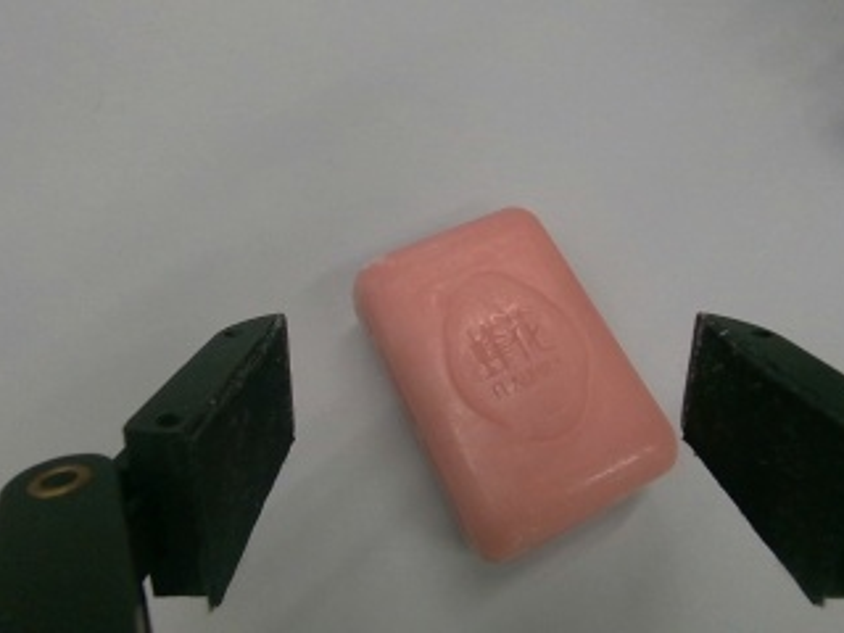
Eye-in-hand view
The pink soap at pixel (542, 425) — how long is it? I'd say 7.4 centimetres.
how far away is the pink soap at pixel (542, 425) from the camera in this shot I'd estimate 12.7 centimetres.
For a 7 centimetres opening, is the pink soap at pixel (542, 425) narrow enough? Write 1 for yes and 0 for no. 1
